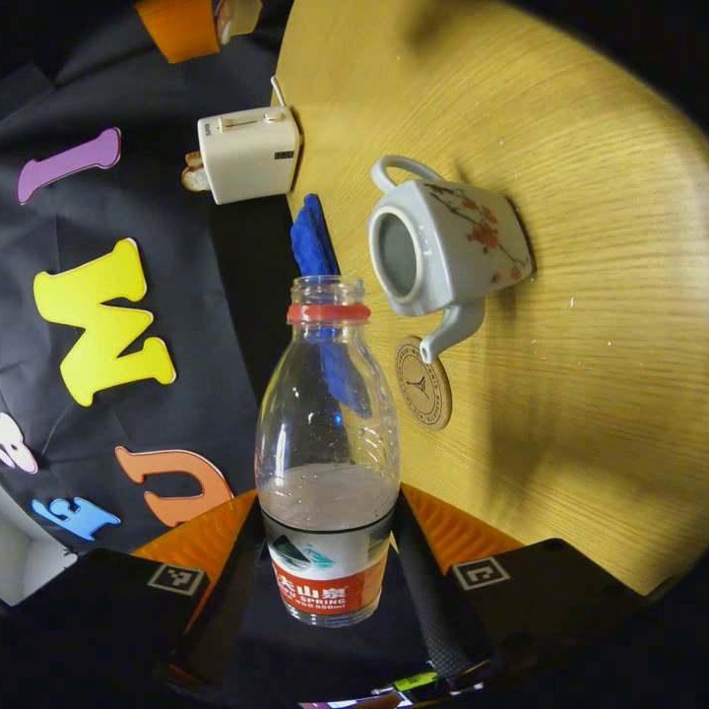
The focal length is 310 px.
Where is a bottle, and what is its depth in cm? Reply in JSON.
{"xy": [326, 444], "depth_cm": 9.5}
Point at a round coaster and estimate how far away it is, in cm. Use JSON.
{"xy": [422, 377], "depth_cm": 26.1}
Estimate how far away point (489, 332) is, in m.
0.167
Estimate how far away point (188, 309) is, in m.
0.549
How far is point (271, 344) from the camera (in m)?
0.600
